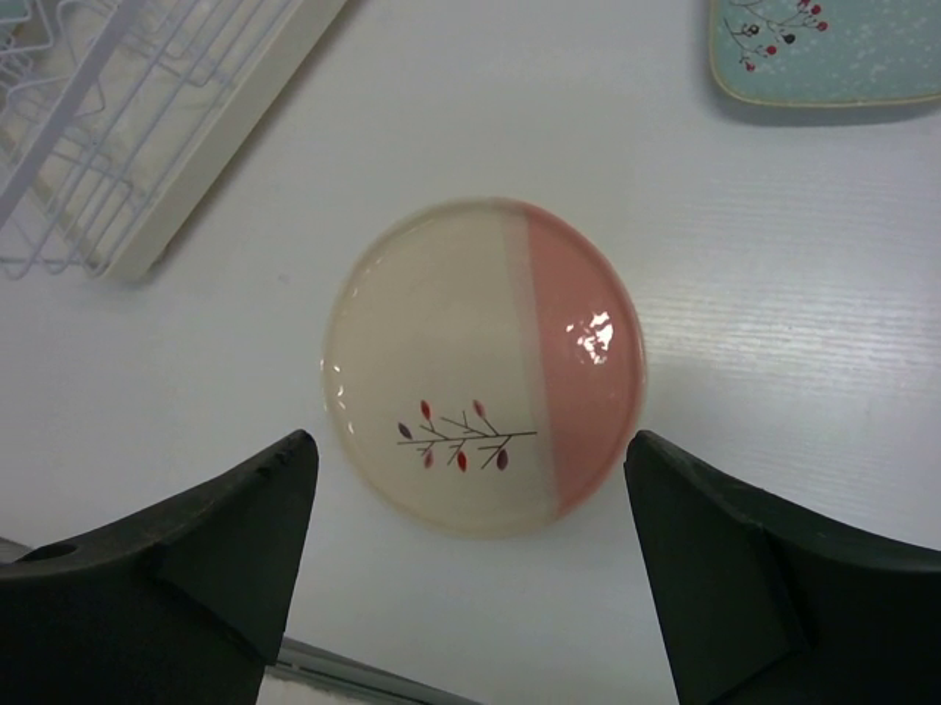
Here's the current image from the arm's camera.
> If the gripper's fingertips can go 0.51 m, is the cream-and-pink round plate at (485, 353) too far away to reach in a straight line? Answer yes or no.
No.
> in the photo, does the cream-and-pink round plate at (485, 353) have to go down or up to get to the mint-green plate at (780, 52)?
Up.
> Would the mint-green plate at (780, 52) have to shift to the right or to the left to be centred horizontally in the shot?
Left.
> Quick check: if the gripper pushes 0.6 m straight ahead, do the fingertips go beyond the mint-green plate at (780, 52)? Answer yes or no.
Yes.
